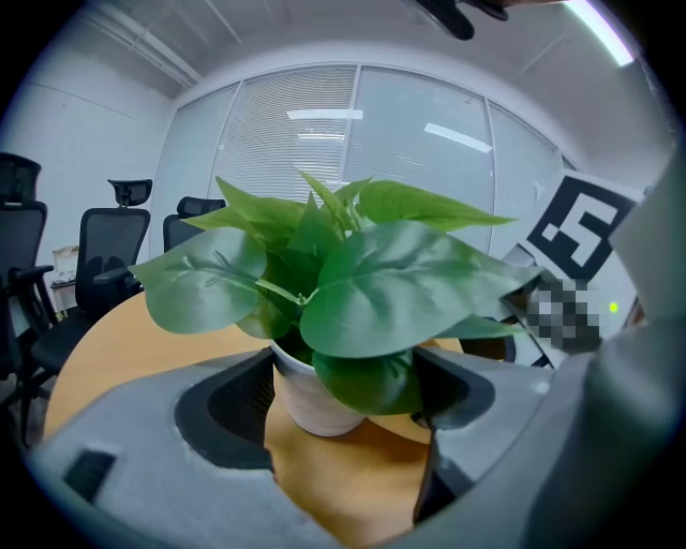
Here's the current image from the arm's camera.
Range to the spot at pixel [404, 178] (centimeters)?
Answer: 93.7 centimeters
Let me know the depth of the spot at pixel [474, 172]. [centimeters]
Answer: 86.7 centimeters
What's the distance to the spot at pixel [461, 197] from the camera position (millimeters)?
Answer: 910 millimeters
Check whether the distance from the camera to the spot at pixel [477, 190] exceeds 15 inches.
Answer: Yes
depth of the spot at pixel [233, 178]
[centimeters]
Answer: 104.1 centimeters
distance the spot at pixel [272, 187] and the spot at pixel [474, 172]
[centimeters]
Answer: 146.0 centimeters
